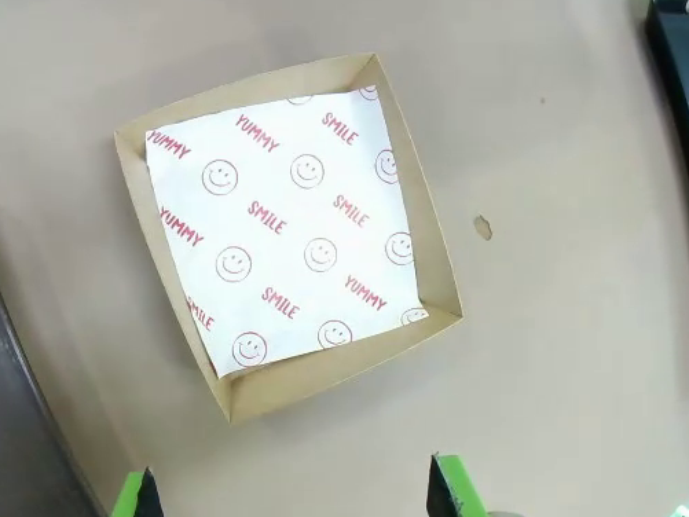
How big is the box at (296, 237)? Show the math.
True size: about 15.0 cm
Endpoints: (238, 82), (349, 377)
Size in the image = sqrt((349 - 238)^2 + (377 - 82)^2) = 315 px
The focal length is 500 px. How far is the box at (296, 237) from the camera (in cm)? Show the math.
Distance from the camera = focal length * true size / size in the image = 500 * 15.0 / 315 = 23.8 cm
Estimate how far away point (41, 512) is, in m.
0.23
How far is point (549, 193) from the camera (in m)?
0.30
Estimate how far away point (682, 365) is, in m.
0.36
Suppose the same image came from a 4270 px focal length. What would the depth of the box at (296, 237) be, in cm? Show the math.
Distance from the camera = focal length * true size / size in the image = 4270 * 15.0 / 315 = 203.3 cm
